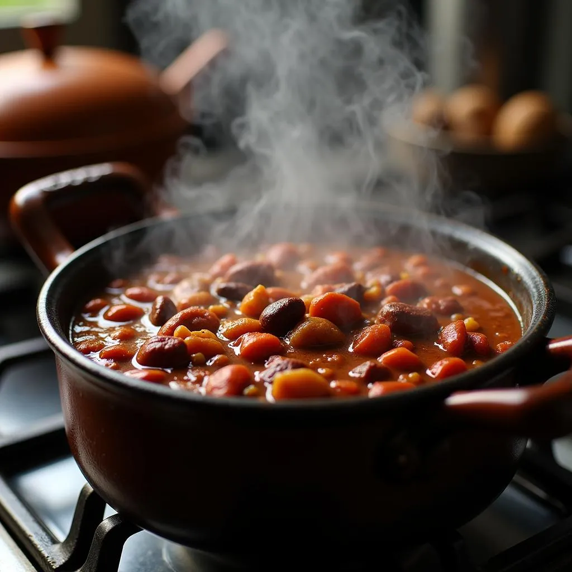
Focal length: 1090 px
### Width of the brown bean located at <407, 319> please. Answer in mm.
Best guess: 14 mm.

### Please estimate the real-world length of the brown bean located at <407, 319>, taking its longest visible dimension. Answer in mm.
About 28 mm, I think.

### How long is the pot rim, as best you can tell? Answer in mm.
Best guess, 192 mm.

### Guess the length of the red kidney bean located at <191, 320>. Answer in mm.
Roughly 27 mm.

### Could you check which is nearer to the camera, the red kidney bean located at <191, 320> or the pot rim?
The pot rim, I think.

